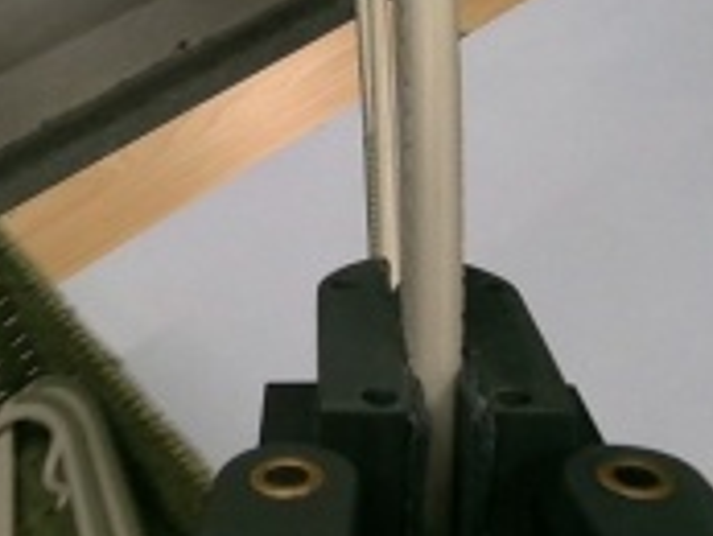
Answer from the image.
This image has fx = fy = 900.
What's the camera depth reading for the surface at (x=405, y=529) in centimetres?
8.3 centimetres.
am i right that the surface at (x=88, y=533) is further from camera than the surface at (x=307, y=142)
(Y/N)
N.
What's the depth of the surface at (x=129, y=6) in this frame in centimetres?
179.4 centimetres.
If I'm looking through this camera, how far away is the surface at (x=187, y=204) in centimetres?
51.7 centimetres.
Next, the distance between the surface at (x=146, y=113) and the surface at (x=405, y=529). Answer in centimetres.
154.6 centimetres.
